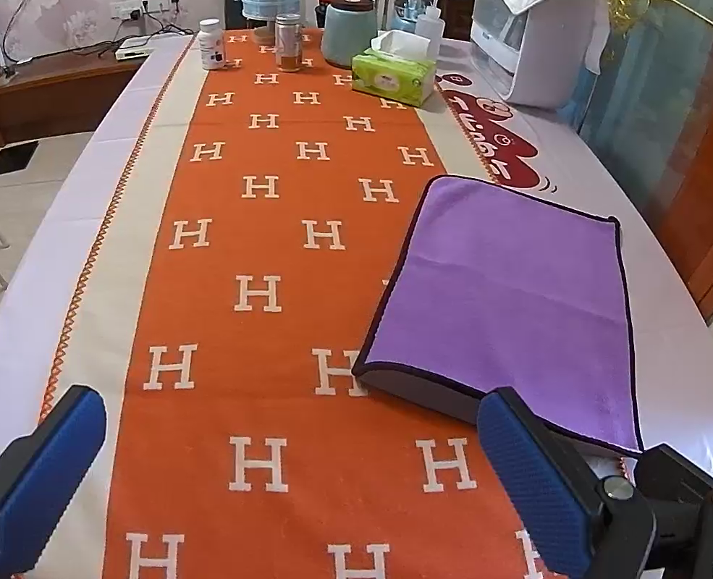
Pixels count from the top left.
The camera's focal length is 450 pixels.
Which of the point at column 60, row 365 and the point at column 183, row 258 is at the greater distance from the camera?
point at column 183, row 258
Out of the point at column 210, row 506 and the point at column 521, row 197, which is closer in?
point at column 210, row 506
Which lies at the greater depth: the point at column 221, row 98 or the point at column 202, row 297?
point at column 221, row 98
